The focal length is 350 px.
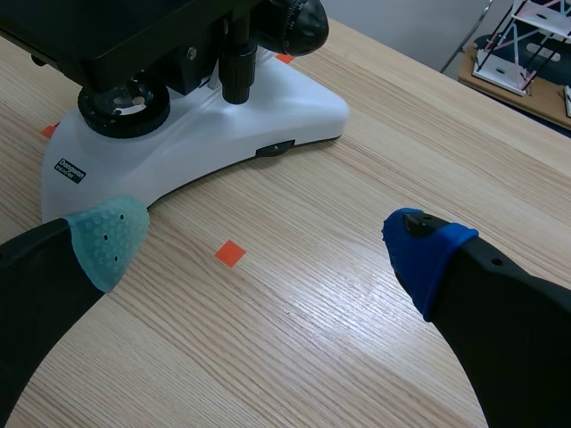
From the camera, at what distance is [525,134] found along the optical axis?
0.452 m

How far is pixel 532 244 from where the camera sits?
363 mm

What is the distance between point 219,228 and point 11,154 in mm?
205

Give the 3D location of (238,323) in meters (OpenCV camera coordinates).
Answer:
(-0.042, 0.088, 0.275)

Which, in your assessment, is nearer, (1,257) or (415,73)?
(1,257)

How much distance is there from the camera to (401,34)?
1282 mm

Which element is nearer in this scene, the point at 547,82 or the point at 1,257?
the point at 1,257

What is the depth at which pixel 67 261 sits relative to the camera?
91 millimetres

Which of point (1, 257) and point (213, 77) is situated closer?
point (1, 257)

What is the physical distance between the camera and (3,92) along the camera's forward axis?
35.1cm

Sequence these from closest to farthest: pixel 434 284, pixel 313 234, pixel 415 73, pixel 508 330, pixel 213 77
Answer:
pixel 508 330 → pixel 434 284 → pixel 213 77 → pixel 313 234 → pixel 415 73

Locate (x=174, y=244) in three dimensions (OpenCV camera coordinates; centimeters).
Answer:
(-10.0, 2.8, 29.9)

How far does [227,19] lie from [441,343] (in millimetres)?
294

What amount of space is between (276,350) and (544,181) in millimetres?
376

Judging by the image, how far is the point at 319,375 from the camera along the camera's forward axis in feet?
0.870

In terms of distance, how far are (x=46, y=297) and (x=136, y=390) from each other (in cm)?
19.2

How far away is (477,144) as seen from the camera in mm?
427

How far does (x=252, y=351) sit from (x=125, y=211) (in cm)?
19.0

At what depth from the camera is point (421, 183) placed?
38.0 centimetres

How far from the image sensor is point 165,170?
0.278m

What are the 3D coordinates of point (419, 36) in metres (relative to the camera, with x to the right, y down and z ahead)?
(0.481, -0.660, 1.294)

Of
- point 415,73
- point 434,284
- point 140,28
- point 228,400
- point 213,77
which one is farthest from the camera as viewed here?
point 415,73

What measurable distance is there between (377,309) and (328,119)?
0.191 m
